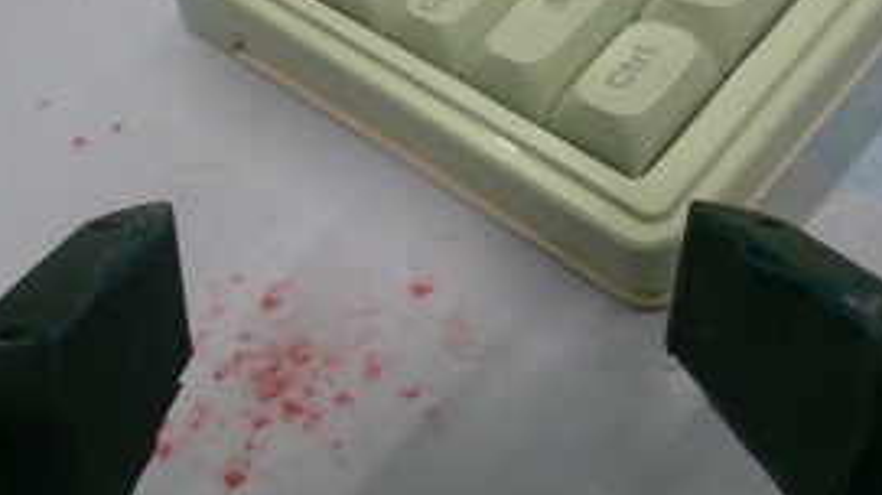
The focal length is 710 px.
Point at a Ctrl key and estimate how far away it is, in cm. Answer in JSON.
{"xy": [639, 92], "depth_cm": 10.6}
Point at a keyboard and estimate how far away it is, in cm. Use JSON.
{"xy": [597, 56], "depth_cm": 11.7}
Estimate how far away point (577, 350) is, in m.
0.123
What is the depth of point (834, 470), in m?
0.076
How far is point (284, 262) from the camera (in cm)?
15.1
